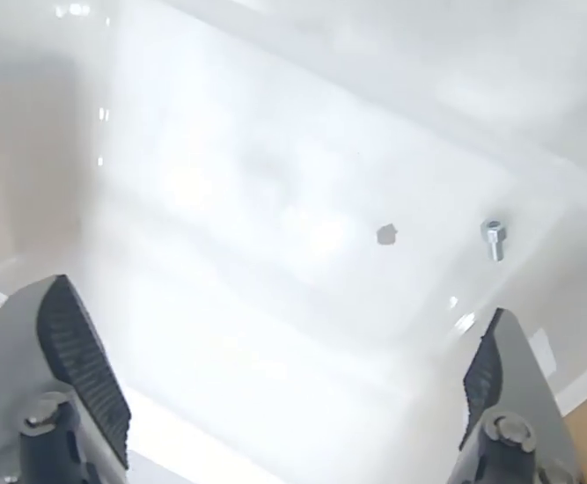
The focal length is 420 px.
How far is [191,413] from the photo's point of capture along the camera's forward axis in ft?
1.21

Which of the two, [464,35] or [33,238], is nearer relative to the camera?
[464,35]

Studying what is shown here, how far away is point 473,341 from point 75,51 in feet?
0.96

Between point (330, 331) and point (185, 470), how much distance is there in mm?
259

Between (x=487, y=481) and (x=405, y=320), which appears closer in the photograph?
(x=487, y=481)

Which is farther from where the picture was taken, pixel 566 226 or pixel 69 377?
pixel 566 226

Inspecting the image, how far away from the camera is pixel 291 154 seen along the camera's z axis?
24.3 cm

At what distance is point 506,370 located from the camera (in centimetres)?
10.3

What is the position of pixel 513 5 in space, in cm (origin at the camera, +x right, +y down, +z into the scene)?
(9.3, -10.0, 19.3)

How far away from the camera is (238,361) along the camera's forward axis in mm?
320

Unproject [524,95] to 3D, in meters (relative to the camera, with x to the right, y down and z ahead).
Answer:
(0.103, -0.065, 0.203)

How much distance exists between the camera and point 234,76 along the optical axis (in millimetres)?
235

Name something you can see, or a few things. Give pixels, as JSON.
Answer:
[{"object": "clear bin", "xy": [249, 325]}]

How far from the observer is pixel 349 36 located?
0.21m

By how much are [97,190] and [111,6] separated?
114 mm

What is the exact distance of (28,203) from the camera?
24.9 centimetres

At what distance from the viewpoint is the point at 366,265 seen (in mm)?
255

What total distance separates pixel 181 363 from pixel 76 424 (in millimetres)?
278
